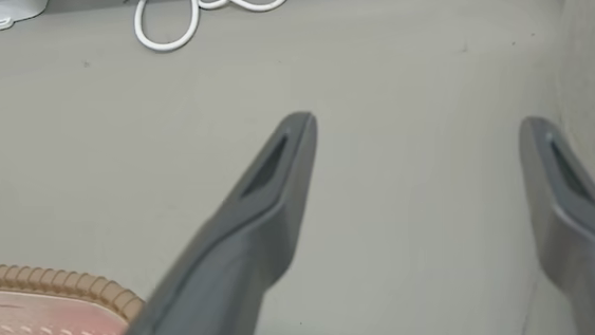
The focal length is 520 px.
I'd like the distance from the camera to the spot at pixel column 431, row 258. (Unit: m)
0.395m

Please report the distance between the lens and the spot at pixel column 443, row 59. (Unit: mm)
513mm

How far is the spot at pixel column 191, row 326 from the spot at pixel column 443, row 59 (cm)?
48.8cm

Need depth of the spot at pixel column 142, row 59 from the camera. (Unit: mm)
622mm

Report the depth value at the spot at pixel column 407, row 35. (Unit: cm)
54.7cm

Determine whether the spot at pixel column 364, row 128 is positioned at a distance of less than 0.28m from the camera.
no

